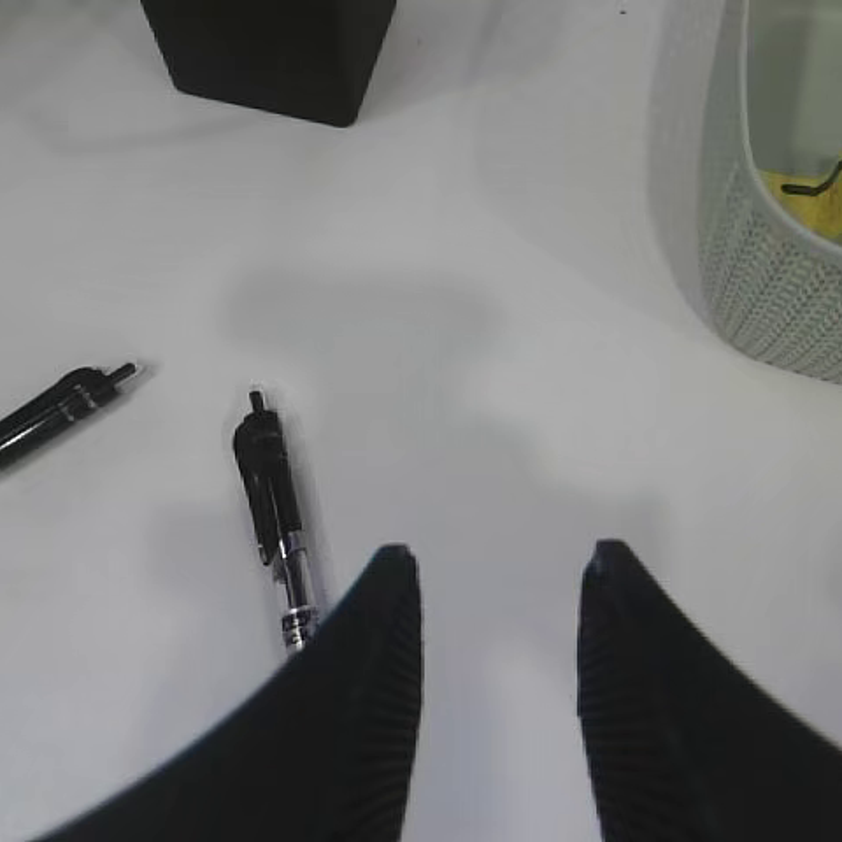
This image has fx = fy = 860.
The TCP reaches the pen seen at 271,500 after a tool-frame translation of 6.9 cm left, 7.2 cm down and 13.5 cm forward.
